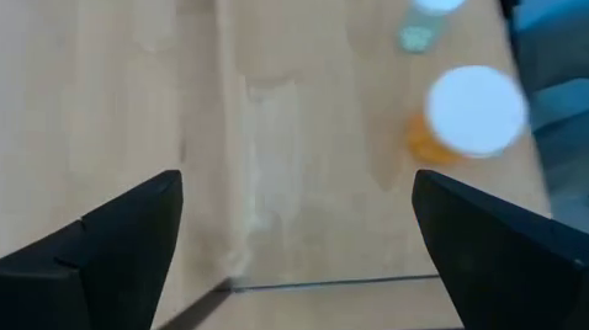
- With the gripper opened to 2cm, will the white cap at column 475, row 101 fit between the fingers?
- no
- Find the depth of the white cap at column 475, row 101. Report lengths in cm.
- 19.4cm
